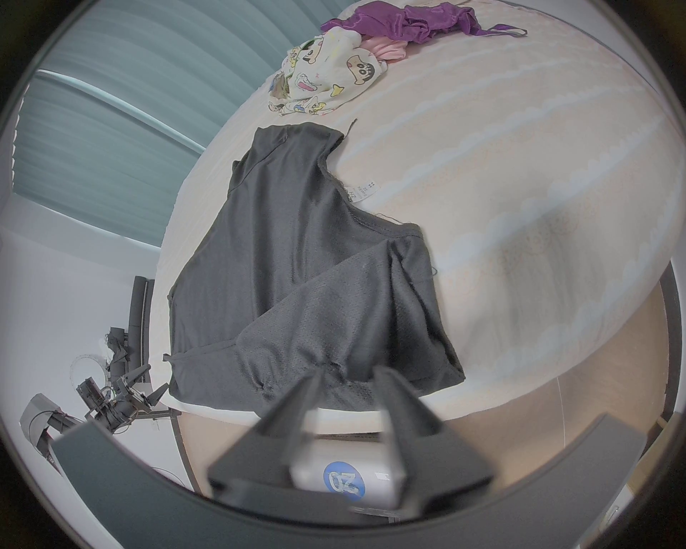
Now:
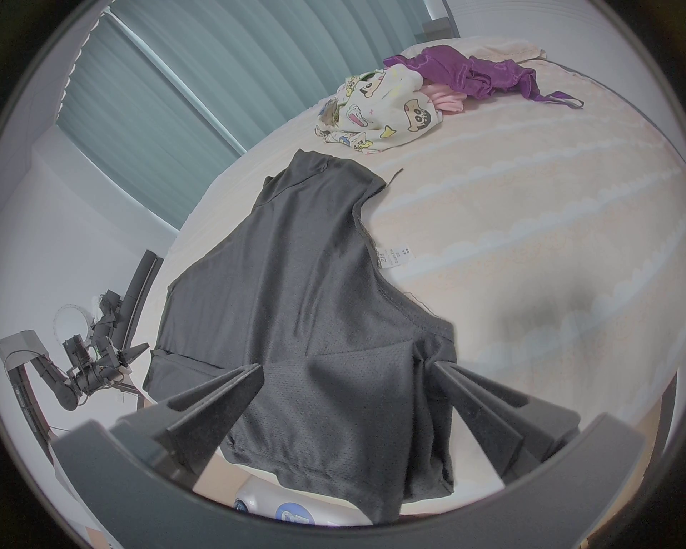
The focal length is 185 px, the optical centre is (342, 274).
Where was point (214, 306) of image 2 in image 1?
[216, 290]
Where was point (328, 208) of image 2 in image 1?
[297, 169]
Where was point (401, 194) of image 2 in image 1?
[359, 140]
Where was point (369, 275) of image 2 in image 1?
[343, 211]
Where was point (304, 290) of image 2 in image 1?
[292, 242]
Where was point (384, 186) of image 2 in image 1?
[342, 137]
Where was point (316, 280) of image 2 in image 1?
[300, 230]
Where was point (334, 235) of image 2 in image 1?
[307, 189]
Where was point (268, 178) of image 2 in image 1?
[235, 163]
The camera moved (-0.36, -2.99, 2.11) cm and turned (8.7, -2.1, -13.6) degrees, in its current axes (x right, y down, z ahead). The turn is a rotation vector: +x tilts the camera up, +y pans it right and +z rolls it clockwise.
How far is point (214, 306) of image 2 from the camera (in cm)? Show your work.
Match in image 1: (216, 290)
Lens distortion: too large to triangulate
Estimated depth: about 24.2 cm
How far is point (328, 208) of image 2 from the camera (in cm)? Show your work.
Match in image 1: (297, 169)
Lens distortion: too large to triangulate
Estimated depth: about 21.1 cm
